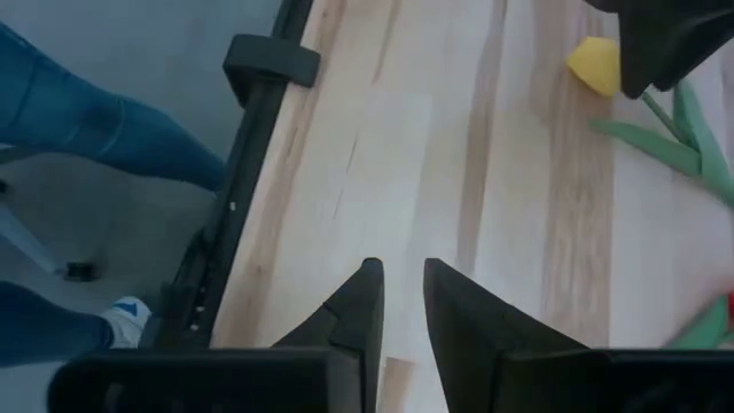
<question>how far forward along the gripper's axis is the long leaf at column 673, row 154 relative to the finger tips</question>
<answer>166 millimetres forward.</answer>
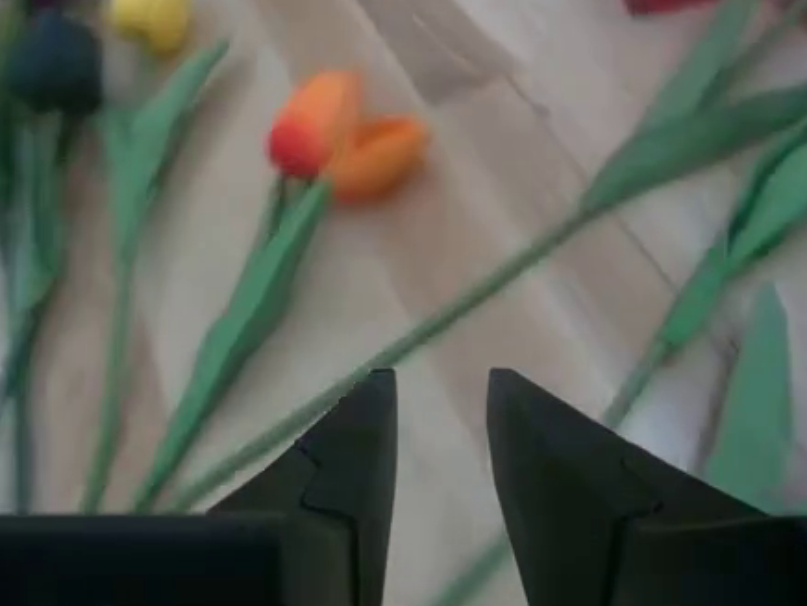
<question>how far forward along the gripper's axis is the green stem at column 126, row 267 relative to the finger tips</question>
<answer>121 millimetres forward.</answer>
